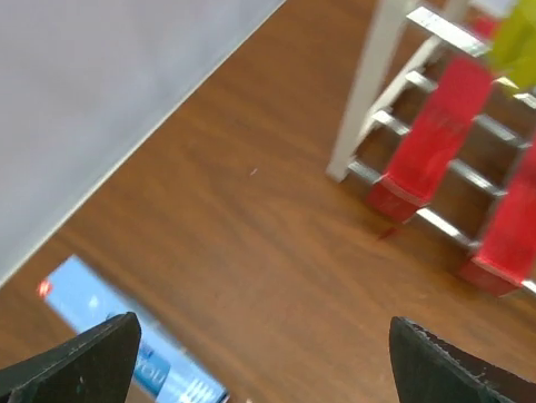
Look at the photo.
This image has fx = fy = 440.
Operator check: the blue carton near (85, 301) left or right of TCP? left
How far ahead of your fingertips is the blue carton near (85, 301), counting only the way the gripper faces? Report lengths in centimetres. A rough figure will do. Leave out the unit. 11
